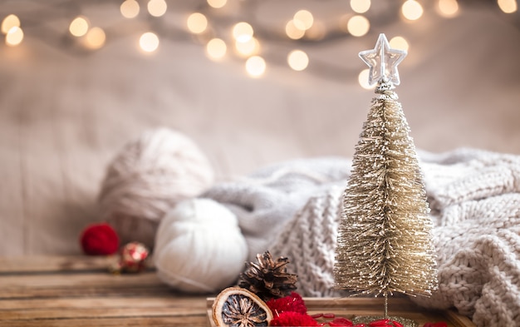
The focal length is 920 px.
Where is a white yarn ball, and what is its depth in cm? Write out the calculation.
Location: (151, 182)
Endpoints: (110, 224), (192, 141)
Apparent size = √((192 − 110)² + (224 − 141)²) = 117 px
Real size ≈ 13.8 cm
Distance from the camera = focal length × real size ÷ apparent size = 920 × 13.8 ÷ 117 = 108.5 cm
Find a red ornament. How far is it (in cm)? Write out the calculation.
Location: (99, 240)
Endpoints: (80, 239), (118, 241)
Apparent size = √((118 − 80)² + (241 − 239)²) = 38 px
Real size ≈ 4.4 cm
Distance from the camera = focal length × real size ÷ apparent size = 920 × 4.4 ÷ 38 = 106.5 cm
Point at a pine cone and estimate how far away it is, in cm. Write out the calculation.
Location: (268, 277)
Endpoints: (240, 274), (296, 281)
Apparent size = √((296 − 240)² + (281 − 274)²) = 56 px
Real size ≈ 4.5 cm
Distance from the camera = focal length × real size ÷ apparent size = 920 × 4.5 ÷ 56 = 73.9 cm
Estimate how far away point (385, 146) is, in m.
0.689
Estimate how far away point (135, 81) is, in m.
1.360
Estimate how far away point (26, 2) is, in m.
1.374
